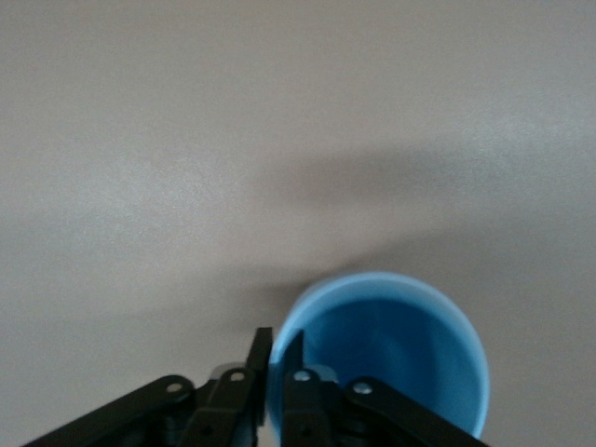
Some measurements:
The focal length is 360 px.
Query: Would you say the blue cup @ 396,358 sits under 10cm away from the camera?
Result: no
Query: Estimate the camera's range to point 334,350.
Result: Somewhere near 20.7cm.
Query: Find the depth of point 128,420.
Result: 9.8cm or so.
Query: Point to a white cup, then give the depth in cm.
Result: No white cup in view, so I can't say.
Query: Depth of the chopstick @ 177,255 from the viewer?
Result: I don't see the chopstick anywhere in the frame.
